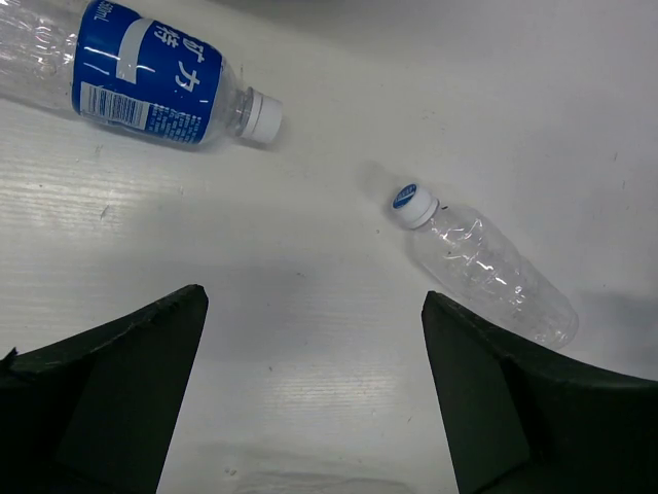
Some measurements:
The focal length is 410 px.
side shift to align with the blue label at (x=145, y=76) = 90 mm to the left
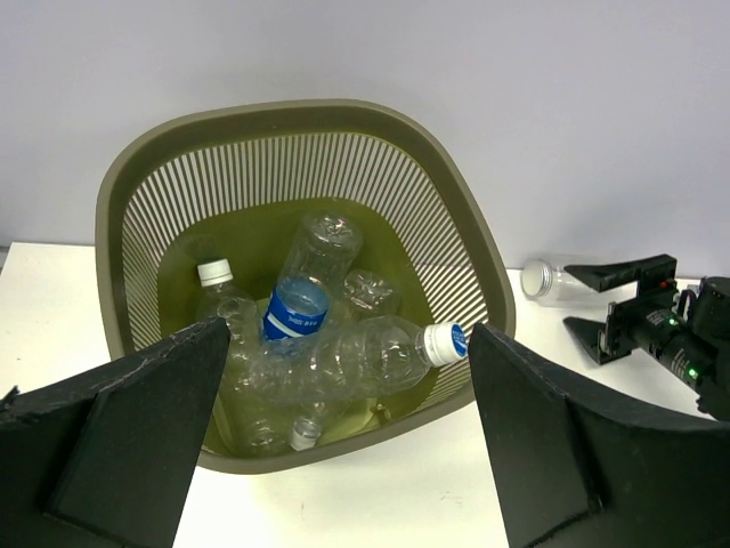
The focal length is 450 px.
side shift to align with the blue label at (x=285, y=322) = 77 mm to the left
